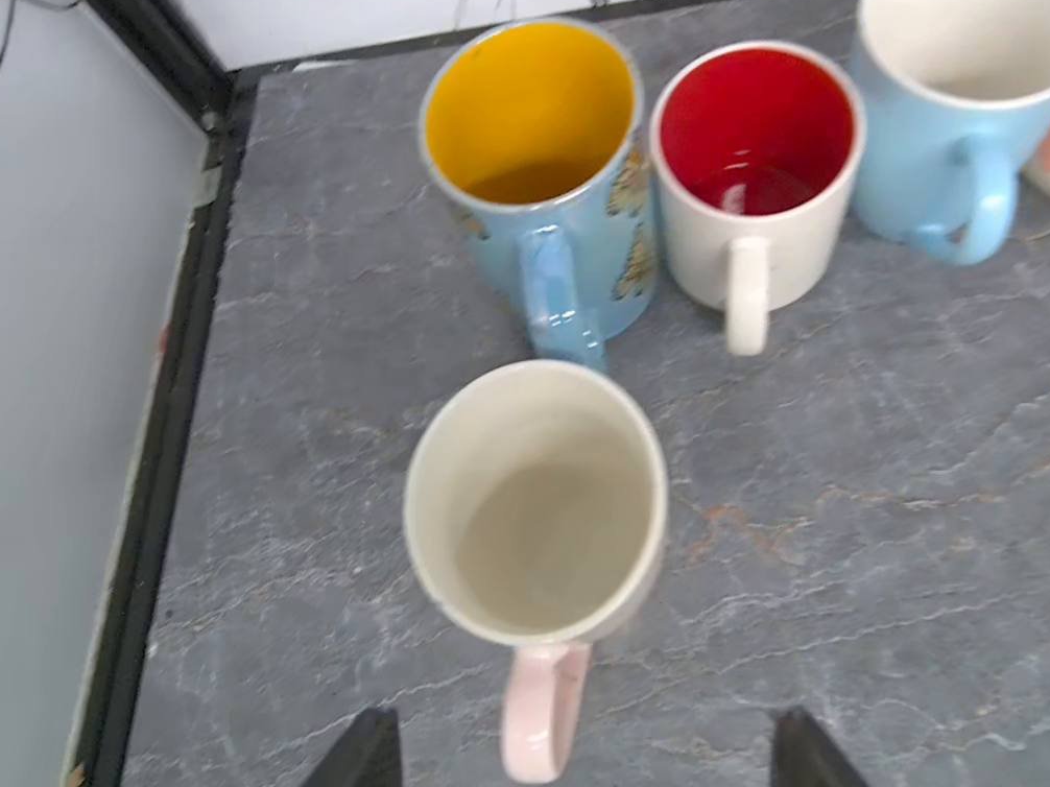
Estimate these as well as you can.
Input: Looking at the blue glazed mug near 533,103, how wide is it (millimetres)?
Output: 72 mm
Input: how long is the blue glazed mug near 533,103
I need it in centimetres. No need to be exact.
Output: 13 cm
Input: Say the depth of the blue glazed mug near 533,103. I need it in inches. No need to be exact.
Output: 12 in
